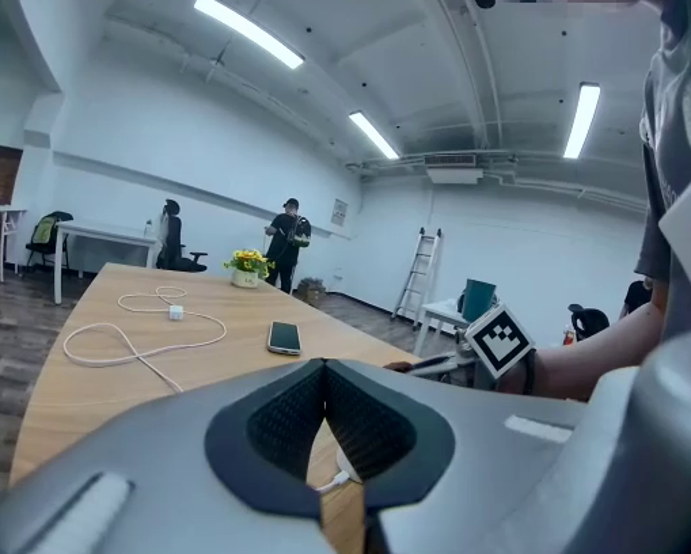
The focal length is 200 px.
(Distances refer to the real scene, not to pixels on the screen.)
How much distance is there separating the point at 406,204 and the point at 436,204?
2.082 feet

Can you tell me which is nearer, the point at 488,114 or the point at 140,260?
the point at 140,260

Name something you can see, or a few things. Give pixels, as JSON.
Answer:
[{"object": "cable plug", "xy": [341, 475]}]

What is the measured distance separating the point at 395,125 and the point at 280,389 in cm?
402.4

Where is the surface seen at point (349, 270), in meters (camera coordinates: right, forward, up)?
(0.097, 4.811, 0.142)

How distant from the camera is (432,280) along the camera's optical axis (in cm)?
375.5

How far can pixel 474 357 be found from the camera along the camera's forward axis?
0.227 meters

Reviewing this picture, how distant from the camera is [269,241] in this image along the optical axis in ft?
10.825

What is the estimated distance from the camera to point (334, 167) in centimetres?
396.3

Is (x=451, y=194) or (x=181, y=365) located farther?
(x=451, y=194)

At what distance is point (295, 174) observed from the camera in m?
3.315

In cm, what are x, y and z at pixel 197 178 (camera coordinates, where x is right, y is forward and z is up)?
(-197.8, 216.2, 131.6)

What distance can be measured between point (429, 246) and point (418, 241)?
0.233m

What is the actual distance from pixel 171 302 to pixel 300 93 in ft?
11.138

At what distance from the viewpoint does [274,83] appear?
6.955 feet

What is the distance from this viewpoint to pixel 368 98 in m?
2.437

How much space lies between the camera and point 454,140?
2.986 m

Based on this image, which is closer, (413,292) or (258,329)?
(258,329)
